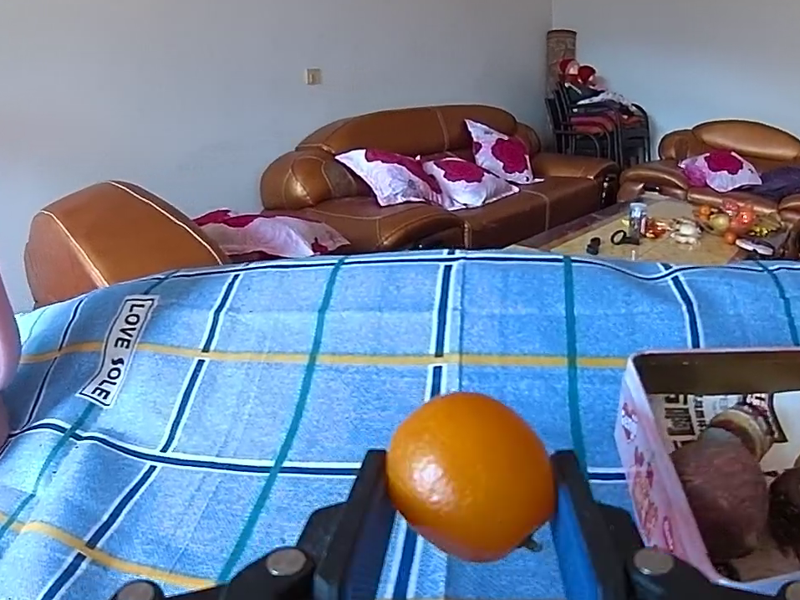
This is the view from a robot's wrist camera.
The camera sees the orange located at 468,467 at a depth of 10.0 centimetres.
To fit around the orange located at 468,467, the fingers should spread 3.3 centimetres.
